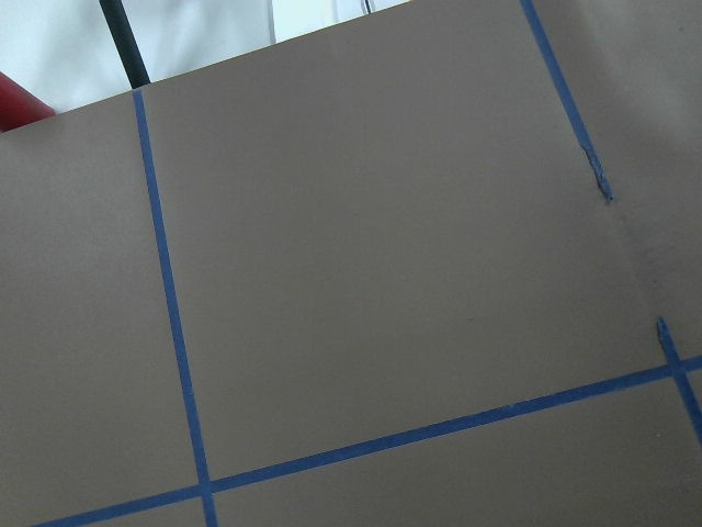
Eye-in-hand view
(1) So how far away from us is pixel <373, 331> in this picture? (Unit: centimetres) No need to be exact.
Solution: 45 centimetres
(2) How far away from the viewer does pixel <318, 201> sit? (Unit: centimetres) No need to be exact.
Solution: 48 centimetres
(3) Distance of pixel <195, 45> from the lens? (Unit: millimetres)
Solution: 633 millimetres
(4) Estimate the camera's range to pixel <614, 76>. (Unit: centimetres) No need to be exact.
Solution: 46 centimetres
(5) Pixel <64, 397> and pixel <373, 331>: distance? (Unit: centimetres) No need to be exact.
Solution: 30 centimetres
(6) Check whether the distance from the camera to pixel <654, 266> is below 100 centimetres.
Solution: yes
